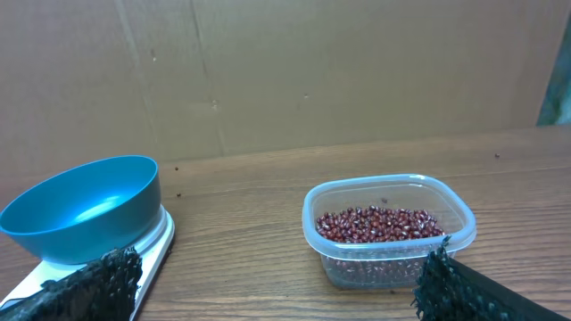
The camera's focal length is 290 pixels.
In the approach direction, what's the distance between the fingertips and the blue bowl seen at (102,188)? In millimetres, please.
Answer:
289
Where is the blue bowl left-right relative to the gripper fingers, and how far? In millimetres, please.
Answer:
left: 265
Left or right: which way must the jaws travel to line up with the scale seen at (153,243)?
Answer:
left
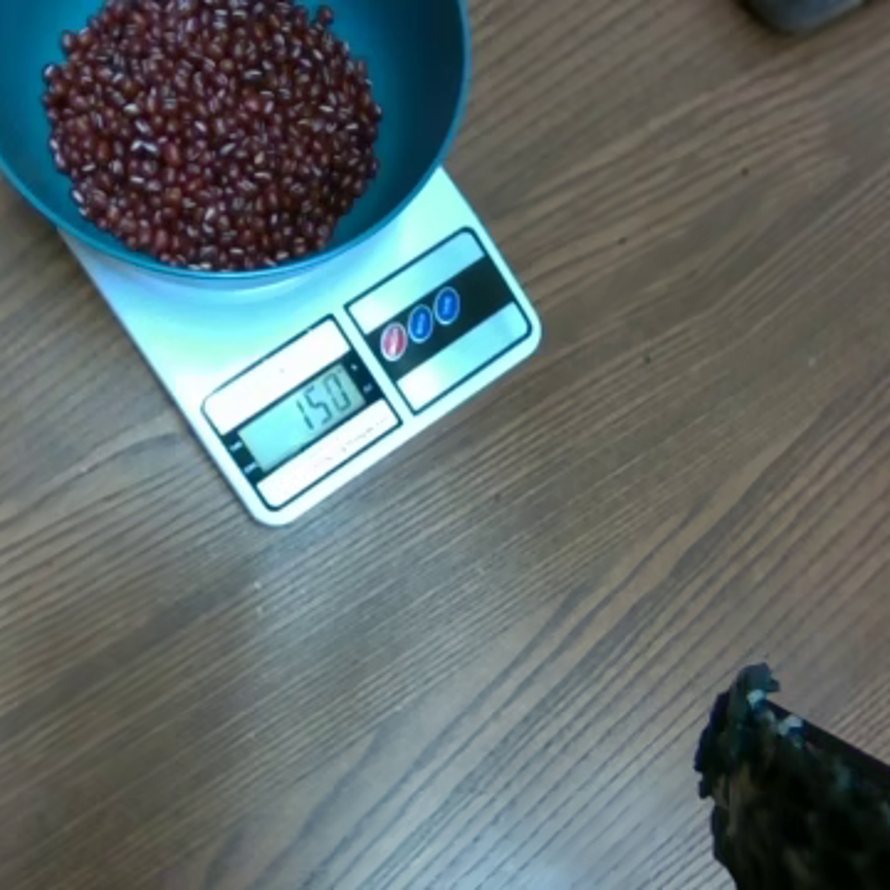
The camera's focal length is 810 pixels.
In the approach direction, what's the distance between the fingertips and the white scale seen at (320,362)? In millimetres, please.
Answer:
245
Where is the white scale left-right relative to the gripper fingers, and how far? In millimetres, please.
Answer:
left: 7
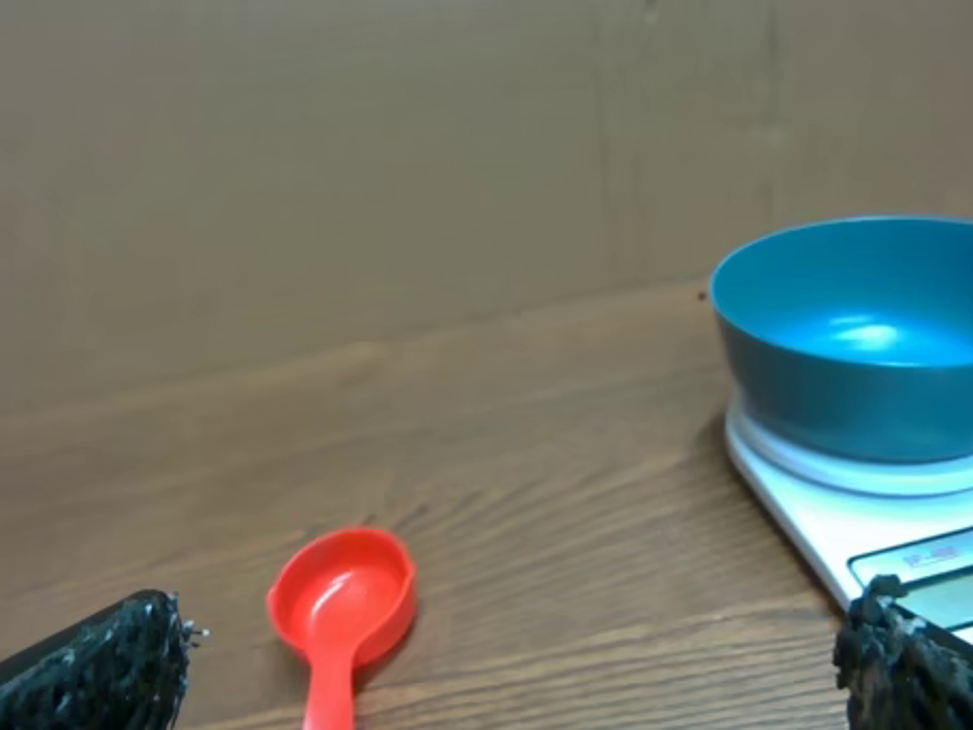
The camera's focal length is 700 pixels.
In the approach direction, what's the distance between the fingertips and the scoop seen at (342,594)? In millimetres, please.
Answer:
181
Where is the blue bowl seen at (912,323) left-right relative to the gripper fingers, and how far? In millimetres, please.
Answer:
right: 219
